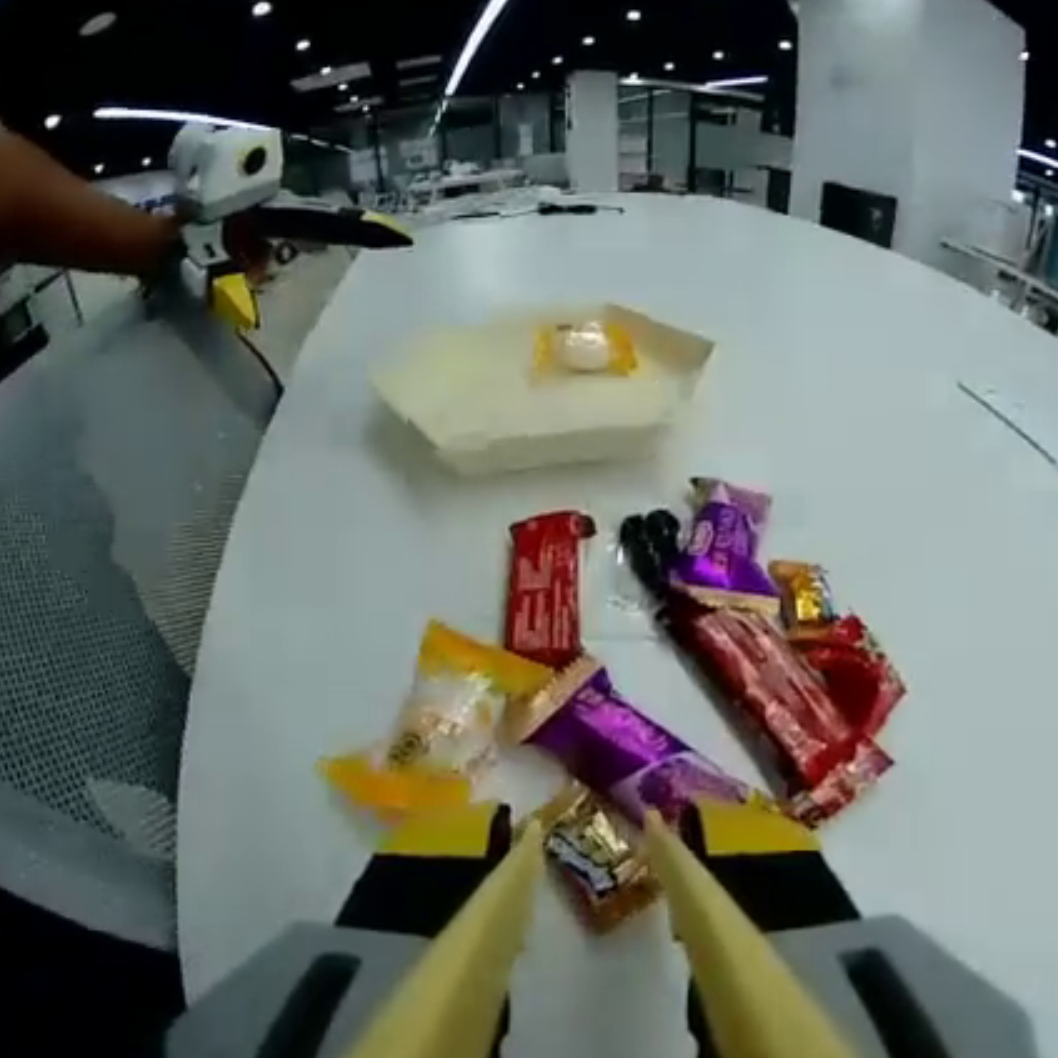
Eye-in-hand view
Query: Does the red bar measure less than 6 centimetres from side to side? Return JSON.
Result: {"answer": true}
Query: Compare the cream hexagonal tray with the small gold-brown candy: which one is closer to the camera? Return JSON.
Result: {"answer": "small gold-brown candy"}
Query: Check which of the dark red packet seen at (789, 691) and the yellow wrapped snack is farther from the camera. Return JSON.
Result: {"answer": "yellow wrapped snack"}
Query: the red bar vs the yellow packet seen at (433, 734), which is further away
Return JSON.
Result: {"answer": "red bar"}
